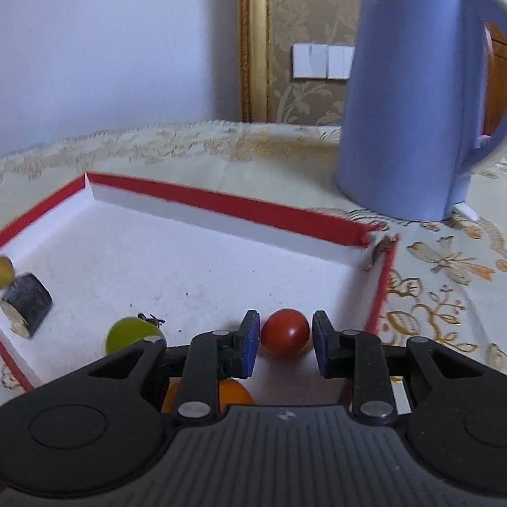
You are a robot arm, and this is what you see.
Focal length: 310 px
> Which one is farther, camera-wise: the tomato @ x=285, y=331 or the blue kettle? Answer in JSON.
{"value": "blue kettle"}
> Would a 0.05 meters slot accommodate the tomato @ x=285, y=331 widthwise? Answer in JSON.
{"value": true}
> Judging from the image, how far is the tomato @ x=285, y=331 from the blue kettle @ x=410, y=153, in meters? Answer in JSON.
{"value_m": 0.188}
